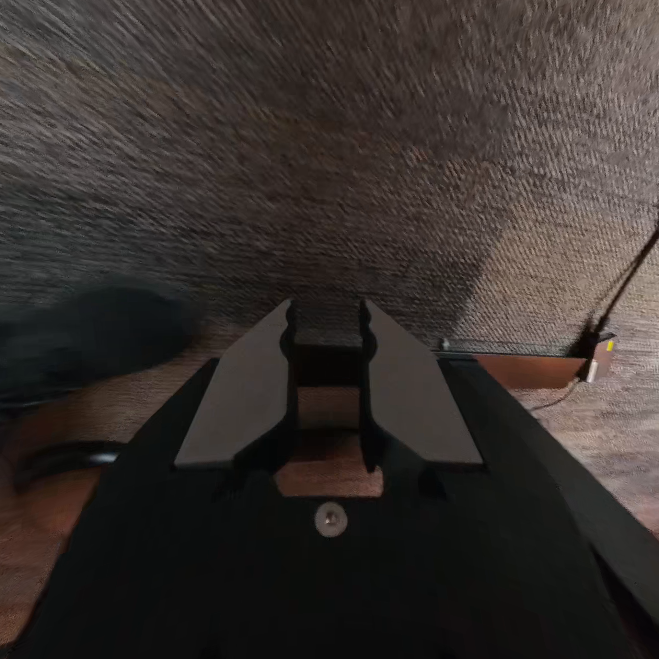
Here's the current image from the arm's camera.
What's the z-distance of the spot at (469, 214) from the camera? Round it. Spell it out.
Thirty-seven centimetres

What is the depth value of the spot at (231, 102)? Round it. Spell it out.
Twenty-seven centimetres

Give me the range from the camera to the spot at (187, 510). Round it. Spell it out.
Five centimetres

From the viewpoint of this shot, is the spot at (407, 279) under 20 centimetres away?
No

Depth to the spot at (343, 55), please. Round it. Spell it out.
Twenty-seven centimetres

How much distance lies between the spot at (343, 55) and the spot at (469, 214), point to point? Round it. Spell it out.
Twenty-three centimetres

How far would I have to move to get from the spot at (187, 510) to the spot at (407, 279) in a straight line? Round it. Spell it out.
Thirty-nine centimetres

